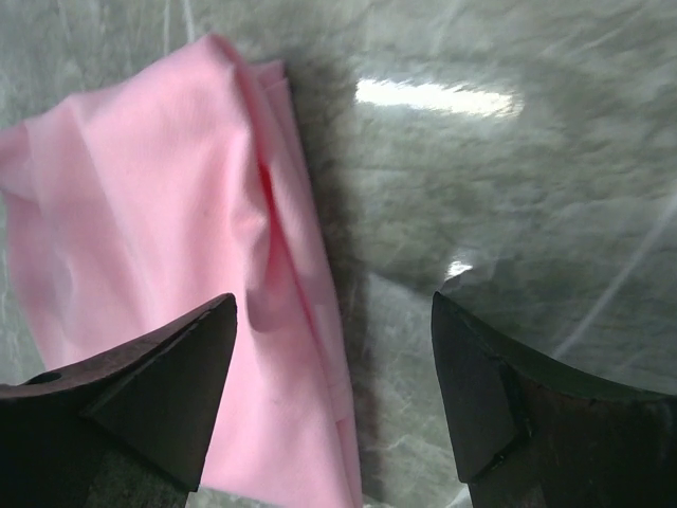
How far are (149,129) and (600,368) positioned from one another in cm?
17.4

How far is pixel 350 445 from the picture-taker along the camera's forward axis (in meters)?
0.184

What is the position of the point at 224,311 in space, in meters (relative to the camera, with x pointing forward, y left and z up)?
(0.134, 0.039, -0.019)

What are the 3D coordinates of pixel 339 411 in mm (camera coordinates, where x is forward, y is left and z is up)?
(177, 3, -68)

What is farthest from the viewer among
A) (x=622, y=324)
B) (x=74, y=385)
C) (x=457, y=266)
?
(x=457, y=266)

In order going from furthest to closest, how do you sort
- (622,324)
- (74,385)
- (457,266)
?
(457,266) > (622,324) > (74,385)

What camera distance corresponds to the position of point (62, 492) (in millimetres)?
64

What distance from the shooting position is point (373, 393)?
180 mm

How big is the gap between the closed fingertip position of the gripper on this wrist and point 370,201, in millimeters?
40

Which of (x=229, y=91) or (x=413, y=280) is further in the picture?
(x=413, y=280)

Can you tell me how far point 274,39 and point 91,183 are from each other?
0.403ft

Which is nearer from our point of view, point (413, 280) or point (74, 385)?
point (74, 385)

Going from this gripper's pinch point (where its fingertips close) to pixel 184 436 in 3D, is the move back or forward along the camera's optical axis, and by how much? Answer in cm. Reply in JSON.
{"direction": "back", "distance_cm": 4.7}

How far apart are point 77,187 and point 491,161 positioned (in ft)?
0.657

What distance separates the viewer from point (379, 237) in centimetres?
15.5

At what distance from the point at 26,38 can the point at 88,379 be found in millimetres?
269

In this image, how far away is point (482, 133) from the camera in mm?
125

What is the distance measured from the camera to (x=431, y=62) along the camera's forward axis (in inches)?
4.98

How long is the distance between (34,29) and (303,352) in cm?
24.6

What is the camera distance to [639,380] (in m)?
0.122

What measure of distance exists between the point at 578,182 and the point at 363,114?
0.071m

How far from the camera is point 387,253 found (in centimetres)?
15.5

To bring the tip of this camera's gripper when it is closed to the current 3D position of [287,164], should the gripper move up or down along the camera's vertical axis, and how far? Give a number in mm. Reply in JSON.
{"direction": "up", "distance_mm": 49}

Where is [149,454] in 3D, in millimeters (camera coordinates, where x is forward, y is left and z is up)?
(85, 41, -42)

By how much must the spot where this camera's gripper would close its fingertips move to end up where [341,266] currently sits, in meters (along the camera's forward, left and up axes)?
(0.020, -0.003, 0.013)

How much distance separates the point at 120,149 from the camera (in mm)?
167
